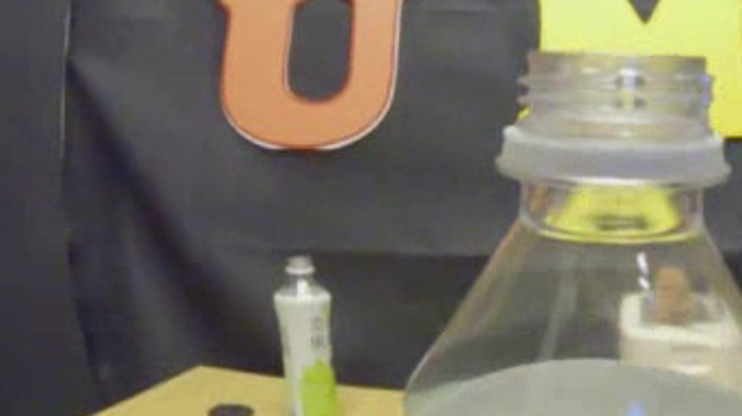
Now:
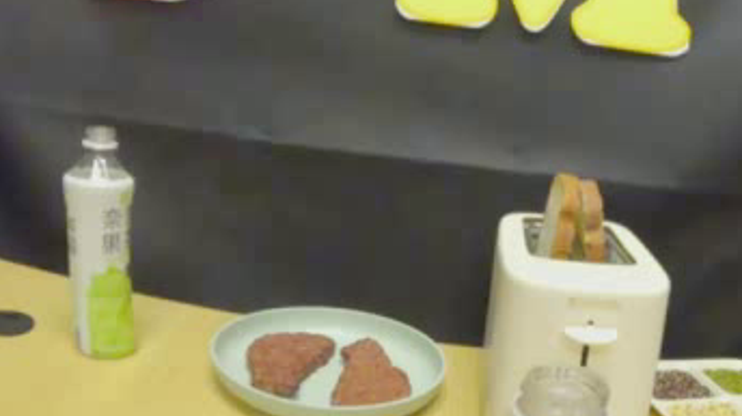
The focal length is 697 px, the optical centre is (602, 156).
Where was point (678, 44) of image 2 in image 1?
out of view
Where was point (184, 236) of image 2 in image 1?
[373, 334]
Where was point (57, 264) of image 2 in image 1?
[270, 364]
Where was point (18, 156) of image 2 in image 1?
[223, 285]
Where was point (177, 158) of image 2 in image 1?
[359, 275]
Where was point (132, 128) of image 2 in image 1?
[320, 255]
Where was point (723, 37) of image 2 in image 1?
out of view
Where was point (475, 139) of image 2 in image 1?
hidden
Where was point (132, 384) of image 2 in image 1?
out of view
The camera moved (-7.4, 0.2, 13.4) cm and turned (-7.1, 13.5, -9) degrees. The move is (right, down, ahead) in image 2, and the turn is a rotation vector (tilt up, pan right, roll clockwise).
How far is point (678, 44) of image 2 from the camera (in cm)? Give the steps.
In image 1: out of view, so can't triangulate
Depth by eye ≈ 79.8 cm
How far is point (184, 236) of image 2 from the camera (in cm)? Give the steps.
In image 1: (373, 334)
Lens distortion: too large to triangulate
Depth by eye ≈ 66.1 cm
